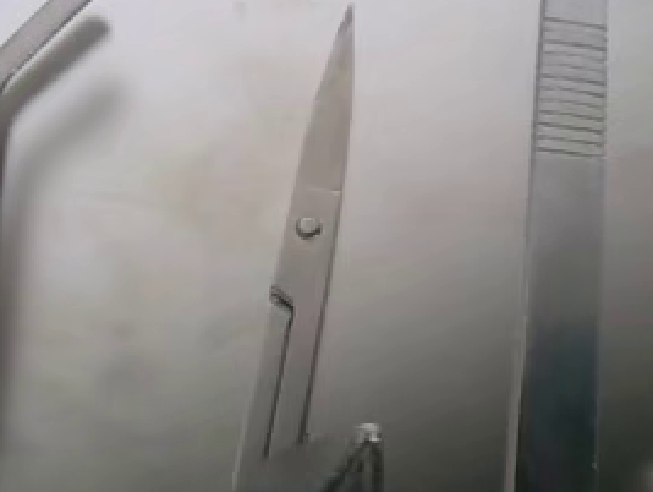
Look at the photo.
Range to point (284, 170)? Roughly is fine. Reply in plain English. From where the picture was taken, point (284, 170) is about 13 cm away.
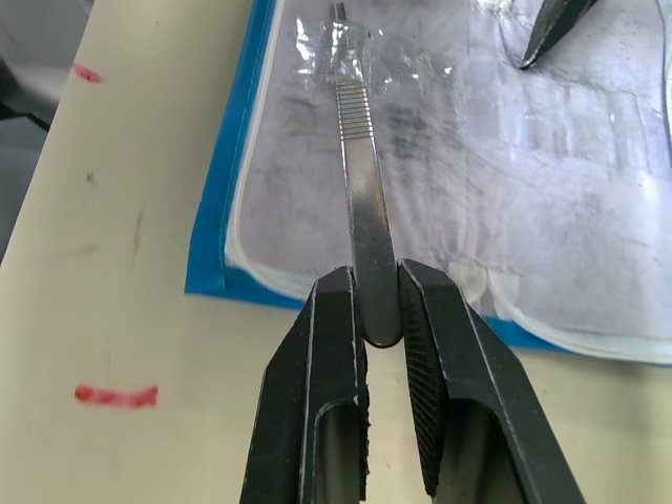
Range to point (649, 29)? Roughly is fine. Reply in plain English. From where the picture was taken, point (649, 29) is about 18 cm away.
